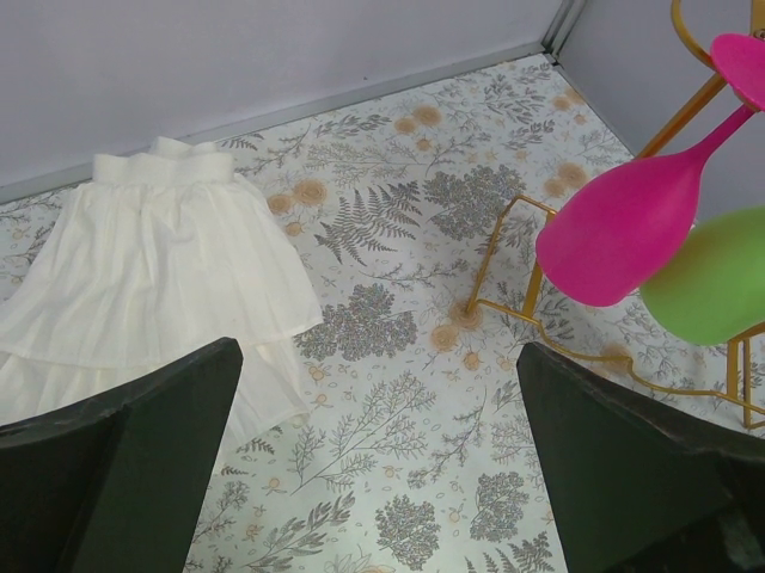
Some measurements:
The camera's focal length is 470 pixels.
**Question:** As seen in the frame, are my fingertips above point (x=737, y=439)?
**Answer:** Yes

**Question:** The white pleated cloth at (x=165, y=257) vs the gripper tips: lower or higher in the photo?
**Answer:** Higher

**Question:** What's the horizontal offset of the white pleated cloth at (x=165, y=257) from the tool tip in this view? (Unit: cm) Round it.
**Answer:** Left: 20 centimetres

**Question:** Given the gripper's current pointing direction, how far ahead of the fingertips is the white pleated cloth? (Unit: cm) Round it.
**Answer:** 23 centimetres

